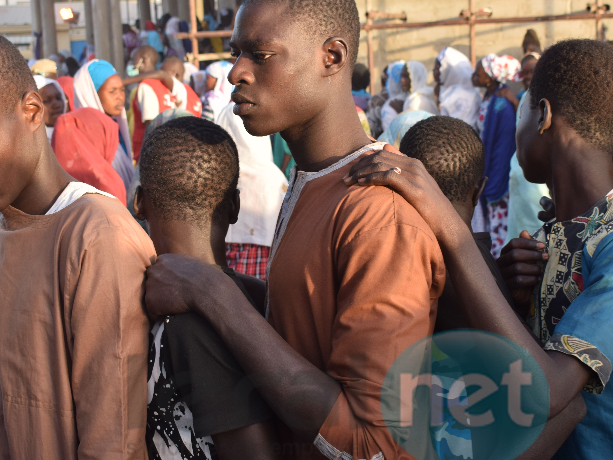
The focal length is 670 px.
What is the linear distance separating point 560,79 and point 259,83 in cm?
85

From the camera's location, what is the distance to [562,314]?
5.53 ft

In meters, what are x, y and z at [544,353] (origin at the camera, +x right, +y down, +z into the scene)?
(0.51, 0.26, 1.41)

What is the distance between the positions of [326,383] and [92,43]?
56.7ft

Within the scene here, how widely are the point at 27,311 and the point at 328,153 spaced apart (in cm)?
77

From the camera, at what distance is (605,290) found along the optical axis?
4.86ft

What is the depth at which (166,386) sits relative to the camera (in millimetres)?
1501

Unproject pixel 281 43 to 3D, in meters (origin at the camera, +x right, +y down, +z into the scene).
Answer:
(-0.05, -0.40, 1.42)

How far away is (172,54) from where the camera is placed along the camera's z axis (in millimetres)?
13079

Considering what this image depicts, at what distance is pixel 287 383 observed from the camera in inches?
50.3

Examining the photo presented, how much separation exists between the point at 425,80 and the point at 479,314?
6.48 meters

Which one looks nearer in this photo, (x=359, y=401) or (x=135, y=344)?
(x=359, y=401)

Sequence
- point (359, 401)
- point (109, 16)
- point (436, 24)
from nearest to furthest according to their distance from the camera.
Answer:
point (359, 401), point (436, 24), point (109, 16)

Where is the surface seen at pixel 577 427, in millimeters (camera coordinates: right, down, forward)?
(693, 504, 1690)

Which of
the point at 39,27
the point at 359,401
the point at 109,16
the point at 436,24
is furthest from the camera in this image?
the point at 39,27

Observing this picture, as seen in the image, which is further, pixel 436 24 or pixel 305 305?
pixel 436 24

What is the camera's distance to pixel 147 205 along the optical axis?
6.02 ft

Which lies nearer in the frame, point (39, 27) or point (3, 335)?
point (3, 335)

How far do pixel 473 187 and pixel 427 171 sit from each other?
0.59 metres

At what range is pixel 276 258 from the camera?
57.5 inches

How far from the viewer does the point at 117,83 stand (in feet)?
19.2

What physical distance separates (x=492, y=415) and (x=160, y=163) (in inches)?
41.0

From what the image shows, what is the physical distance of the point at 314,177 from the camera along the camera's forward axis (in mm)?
1506
